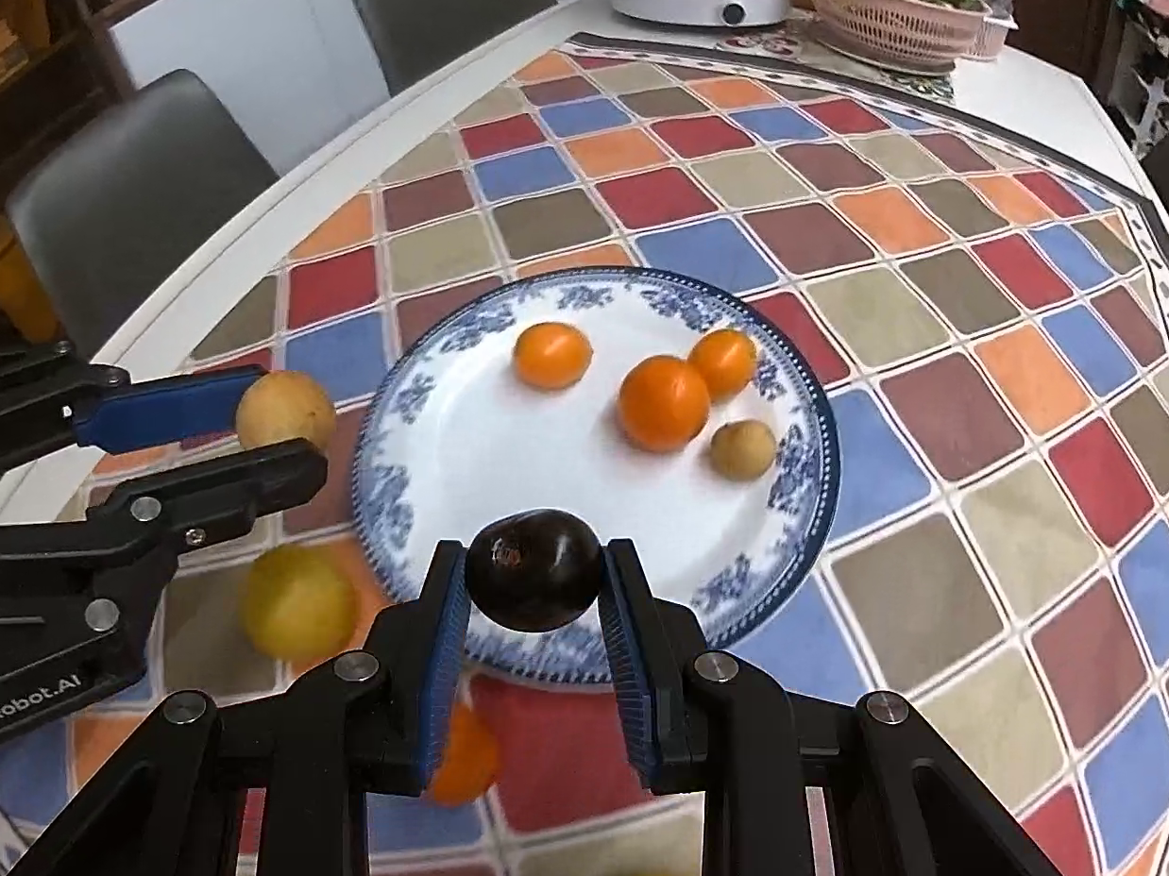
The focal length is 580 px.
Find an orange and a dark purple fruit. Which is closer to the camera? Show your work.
Orange: pixel (465, 757), depth ≈ 15.8 cm
Dark purple fruit: pixel (533, 570), depth ≈ 10.3 cm
Comparison: 10.3 < 15.8
Answer: dark purple fruit
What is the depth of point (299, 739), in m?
0.06
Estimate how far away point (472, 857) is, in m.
0.16
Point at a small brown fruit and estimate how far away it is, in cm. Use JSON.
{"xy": [743, 450], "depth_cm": 22.5}
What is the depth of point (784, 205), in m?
0.35
